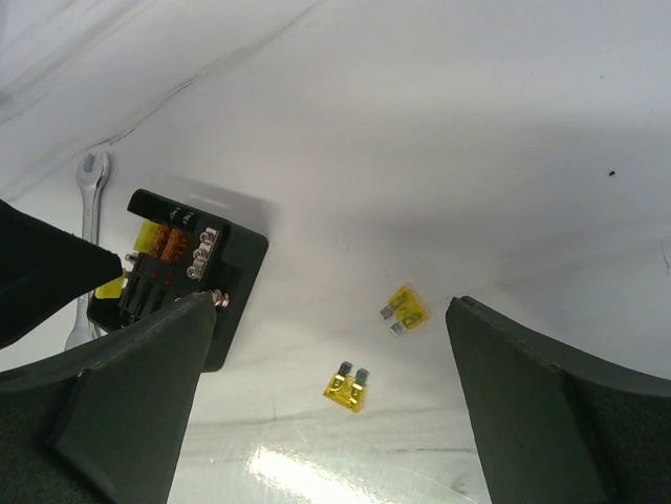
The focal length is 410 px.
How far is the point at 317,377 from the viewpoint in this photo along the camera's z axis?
0.205m

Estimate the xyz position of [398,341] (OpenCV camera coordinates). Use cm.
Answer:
(2.8, 4.0, 19.1)

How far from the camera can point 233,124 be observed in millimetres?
270

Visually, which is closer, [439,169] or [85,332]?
[439,169]

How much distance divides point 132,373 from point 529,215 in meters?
0.160

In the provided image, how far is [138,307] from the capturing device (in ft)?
0.776

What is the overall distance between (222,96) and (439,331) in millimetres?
212

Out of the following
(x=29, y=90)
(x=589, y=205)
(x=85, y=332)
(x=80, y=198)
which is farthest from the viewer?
(x=29, y=90)

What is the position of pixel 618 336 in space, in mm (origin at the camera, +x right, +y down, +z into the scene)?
(105, 31, 154)

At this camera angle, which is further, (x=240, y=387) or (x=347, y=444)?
(x=240, y=387)

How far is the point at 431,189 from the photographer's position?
0.199 meters

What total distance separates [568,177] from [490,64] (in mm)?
70

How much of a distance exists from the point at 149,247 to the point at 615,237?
0.233 m

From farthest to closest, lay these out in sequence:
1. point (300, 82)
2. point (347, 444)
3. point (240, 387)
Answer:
point (300, 82), point (240, 387), point (347, 444)

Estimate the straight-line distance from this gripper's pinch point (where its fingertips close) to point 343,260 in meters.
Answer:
0.066

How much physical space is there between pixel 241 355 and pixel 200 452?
0.058 metres

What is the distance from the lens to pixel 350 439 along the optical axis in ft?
0.625

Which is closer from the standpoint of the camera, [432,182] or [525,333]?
[525,333]

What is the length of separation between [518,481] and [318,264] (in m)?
0.142

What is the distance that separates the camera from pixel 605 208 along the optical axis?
16.5 cm

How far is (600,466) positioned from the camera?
67 mm

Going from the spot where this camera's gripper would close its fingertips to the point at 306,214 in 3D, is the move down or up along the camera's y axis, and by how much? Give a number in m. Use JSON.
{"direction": "up", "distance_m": 0.040}

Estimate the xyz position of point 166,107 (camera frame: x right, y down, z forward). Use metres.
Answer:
(-0.129, -0.110, 0.305)

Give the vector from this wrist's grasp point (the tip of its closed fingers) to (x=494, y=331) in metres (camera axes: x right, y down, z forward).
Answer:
(0.047, 0.002, -0.039)

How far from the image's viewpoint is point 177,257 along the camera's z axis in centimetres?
23.1

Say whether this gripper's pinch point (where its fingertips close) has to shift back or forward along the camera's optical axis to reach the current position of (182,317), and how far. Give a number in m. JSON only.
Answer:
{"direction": "back", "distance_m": 0.029}

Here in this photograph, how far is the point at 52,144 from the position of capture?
14.50 inches
